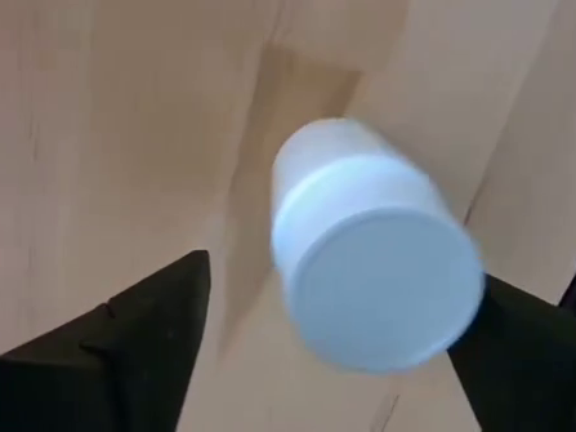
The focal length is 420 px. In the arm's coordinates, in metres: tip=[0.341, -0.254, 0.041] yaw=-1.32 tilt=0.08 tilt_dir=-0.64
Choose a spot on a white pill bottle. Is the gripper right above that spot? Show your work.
White pill bottle: pixel (374, 258)
Spot straight below the gripper: (326, 276)
Offset right in the picture ~ 0.004 m
Offset up in the picture ~ 0.020 m
Picture right, in the arm's axes = (cos(yaw), sin(yaw)) = (cos(-1.32), sin(-1.32)) = (0.248, -0.969)
Picture up, in the arm's axes = (-sin(yaw), cos(yaw)) = (0.969, 0.248)
Move = offset right * picture right + offset up * picture up = 0.004 * (0.248, -0.969) + 0.020 * (0.969, 0.248) = (0.020, 0.001) m
Target = tip + move = (0.341, -0.254) + (0.020, 0.001) = (0.361, -0.253) m
Length of the move = sqrt(0.020**2 + 0.001**2) = 0.02002 m
Lined up (within 0.02 m)? 0.02002 >= 0.02, so no
